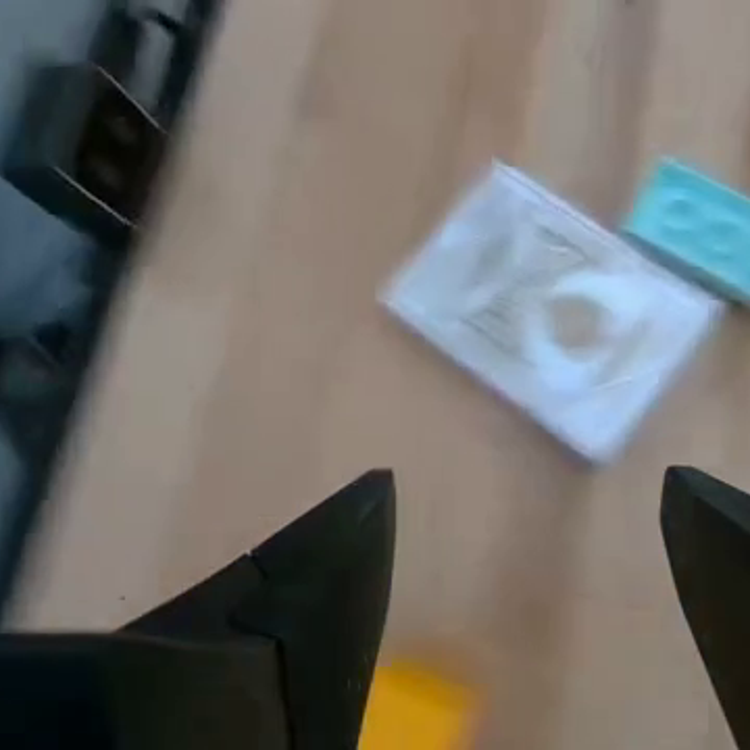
<question>Would a leftward swipe starting at the light-blue block at pixel column 730, row 240, as seen by the camera, head toward the yellow block at pixel column 419, row 707?
(A) no
(B) yes</question>
<answer>B</answer>
<question>A bar sliding in from the right side of the image would reach which one last, the yellow block at pixel column 419, row 707 or the light-blue block at pixel column 730, row 240?
(A) the yellow block
(B) the light-blue block</question>
<answer>A</answer>
